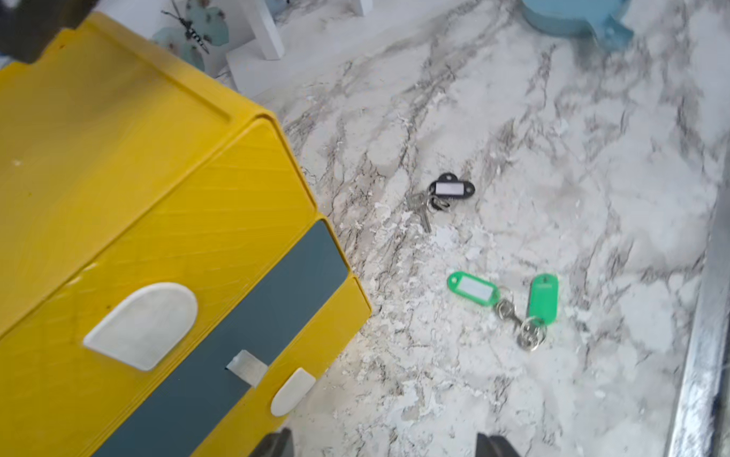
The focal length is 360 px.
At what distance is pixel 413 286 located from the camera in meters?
0.338

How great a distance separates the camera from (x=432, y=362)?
0.977 ft

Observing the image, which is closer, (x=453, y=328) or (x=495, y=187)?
(x=453, y=328)

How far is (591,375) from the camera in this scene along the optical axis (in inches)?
10.36

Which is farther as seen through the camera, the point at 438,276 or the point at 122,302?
the point at 438,276

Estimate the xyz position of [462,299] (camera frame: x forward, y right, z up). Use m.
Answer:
(0.319, 0.089, -0.061)

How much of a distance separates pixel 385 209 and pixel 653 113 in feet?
0.971

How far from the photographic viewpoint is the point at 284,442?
3.73 inches

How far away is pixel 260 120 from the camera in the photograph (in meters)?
0.159

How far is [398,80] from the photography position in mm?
502

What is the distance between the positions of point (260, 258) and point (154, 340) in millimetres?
59

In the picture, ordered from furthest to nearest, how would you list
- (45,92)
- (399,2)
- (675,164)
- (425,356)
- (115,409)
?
(399,2) → (675,164) → (425,356) → (45,92) → (115,409)

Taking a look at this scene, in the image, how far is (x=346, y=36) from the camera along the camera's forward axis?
562 mm

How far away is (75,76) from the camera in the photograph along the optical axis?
0.715ft

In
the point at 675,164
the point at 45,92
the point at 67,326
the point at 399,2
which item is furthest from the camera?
the point at 399,2

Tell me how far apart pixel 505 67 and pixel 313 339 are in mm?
396

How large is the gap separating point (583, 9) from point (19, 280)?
1.918 ft

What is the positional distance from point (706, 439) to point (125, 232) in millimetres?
361

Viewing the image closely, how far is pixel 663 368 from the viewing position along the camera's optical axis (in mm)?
253

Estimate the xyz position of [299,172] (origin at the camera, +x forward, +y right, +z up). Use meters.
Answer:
(0.185, -0.032, 0.026)

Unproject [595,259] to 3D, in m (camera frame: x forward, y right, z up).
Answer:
(0.307, 0.203, -0.026)

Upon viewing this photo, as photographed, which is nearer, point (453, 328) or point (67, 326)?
point (67, 326)

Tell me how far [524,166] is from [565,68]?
0.500 ft
